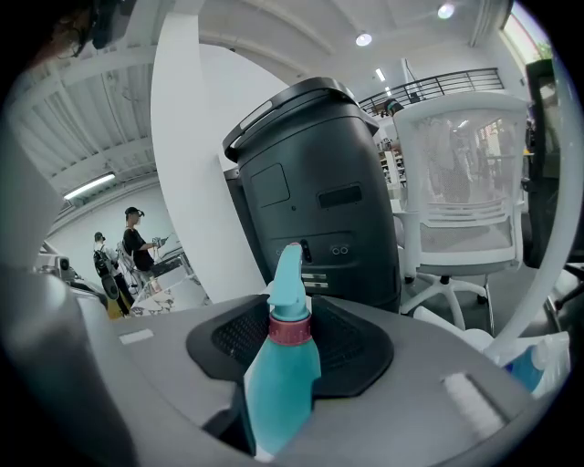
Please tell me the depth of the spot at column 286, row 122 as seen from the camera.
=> About 13.9 in
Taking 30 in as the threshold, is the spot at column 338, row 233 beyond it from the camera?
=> No
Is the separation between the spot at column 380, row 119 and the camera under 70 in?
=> No
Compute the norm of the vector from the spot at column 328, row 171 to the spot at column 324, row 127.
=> About 4.8 in
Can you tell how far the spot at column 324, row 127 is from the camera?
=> About 12.6 in
